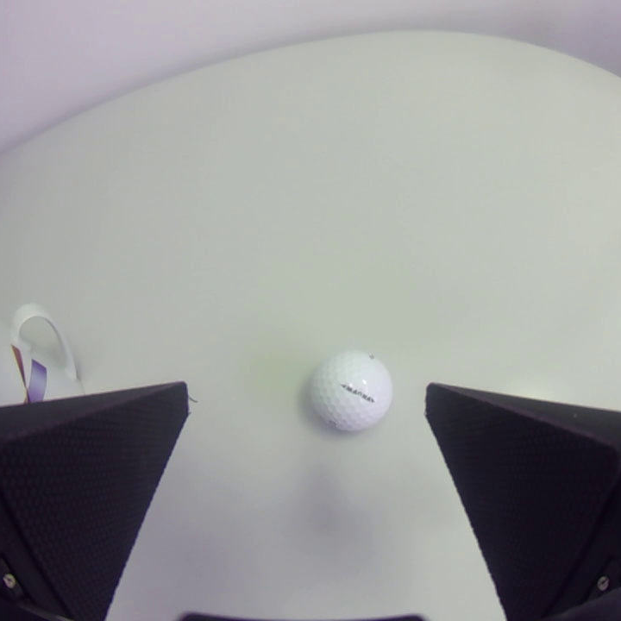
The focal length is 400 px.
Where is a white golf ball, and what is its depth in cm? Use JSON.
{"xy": [351, 380], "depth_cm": 19.3}
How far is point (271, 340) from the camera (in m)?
0.26
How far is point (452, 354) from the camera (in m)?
0.23
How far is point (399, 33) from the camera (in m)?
0.42
